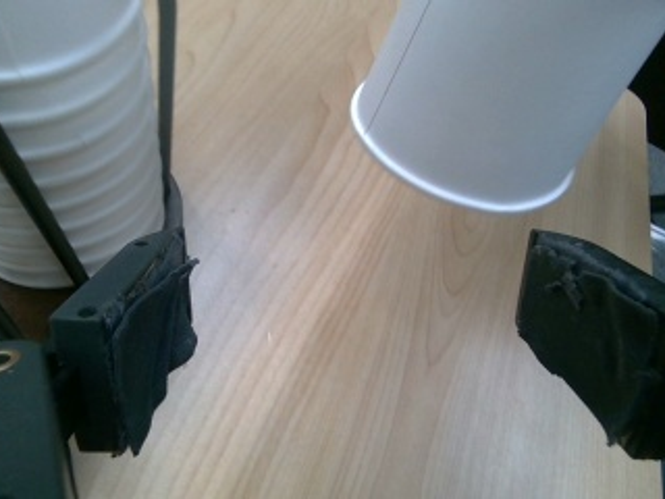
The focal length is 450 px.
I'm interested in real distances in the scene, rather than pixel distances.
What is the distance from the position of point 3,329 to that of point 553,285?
16.0cm

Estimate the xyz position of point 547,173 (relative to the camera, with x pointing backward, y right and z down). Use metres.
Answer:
(-0.164, 0.076, -0.027)

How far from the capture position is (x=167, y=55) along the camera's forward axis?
0.17 metres

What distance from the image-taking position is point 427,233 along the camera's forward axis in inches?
11.06

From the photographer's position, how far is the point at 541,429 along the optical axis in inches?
9.04

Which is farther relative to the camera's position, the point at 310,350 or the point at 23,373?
the point at 310,350

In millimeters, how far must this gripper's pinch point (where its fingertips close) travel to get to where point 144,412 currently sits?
57

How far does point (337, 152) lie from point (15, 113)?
0.678ft

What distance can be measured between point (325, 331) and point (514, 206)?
10.7 cm

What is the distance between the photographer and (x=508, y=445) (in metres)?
0.22

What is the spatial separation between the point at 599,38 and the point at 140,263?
0.448ft

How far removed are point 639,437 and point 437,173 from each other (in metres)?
0.11

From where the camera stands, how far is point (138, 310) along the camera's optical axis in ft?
0.24

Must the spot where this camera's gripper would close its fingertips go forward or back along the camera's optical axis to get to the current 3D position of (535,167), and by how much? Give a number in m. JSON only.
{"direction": "forward", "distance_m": 0.047}

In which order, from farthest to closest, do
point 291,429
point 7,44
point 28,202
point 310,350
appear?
point 310,350
point 291,429
point 28,202
point 7,44

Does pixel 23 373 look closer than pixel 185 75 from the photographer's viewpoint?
Yes

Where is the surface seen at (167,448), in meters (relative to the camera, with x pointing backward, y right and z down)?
(-0.180, -0.068, 0.082)

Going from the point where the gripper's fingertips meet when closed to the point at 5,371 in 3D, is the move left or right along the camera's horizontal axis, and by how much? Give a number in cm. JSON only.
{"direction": "left", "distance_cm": 4.9}

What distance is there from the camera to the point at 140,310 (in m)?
0.07

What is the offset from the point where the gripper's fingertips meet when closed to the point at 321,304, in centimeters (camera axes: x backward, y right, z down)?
(-12.2, -1.1, 2.2)

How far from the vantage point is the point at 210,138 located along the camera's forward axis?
0.28 m

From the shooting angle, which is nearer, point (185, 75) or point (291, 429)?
point (291, 429)

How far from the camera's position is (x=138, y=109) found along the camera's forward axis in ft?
0.51

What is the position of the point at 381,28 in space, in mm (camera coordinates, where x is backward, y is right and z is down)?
(-397, 42, -195)

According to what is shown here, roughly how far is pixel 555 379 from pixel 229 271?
184 mm

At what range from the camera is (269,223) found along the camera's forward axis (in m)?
0.25

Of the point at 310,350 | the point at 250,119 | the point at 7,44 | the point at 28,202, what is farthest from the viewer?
the point at 250,119
